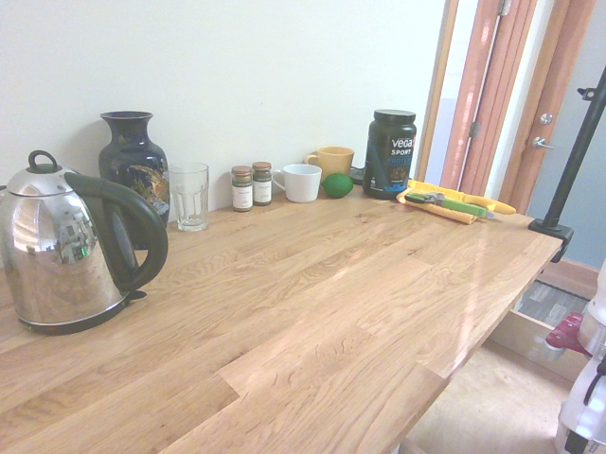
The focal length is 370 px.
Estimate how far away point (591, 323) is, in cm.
46.3
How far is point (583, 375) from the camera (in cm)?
44.0
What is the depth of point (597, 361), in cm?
45.9
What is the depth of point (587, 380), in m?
0.434
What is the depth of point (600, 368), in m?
0.428
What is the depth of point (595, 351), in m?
0.459
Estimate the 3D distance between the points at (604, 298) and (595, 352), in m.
0.071
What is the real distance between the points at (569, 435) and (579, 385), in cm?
14.9
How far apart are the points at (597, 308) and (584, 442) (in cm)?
20.2
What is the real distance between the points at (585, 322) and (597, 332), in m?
0.022
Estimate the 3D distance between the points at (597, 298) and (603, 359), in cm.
7.3
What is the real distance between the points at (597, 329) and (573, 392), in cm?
8.3
